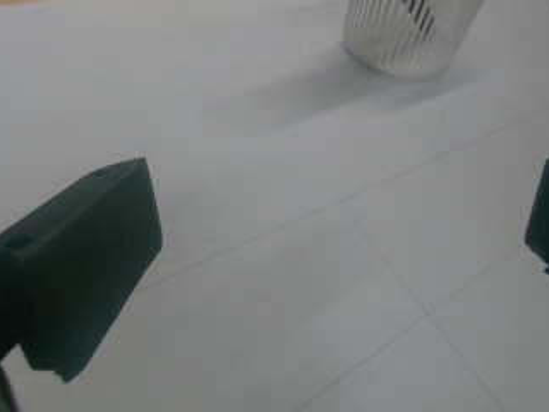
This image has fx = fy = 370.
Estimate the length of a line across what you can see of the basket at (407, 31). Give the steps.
Actual size ≈ 11.4 cm
Edge pixels: (342, 40), (462, 40)
Apparent size = 462 - 342 = 120 px
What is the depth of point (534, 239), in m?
0.09
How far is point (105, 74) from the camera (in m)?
0.29
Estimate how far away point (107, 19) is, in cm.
33.0
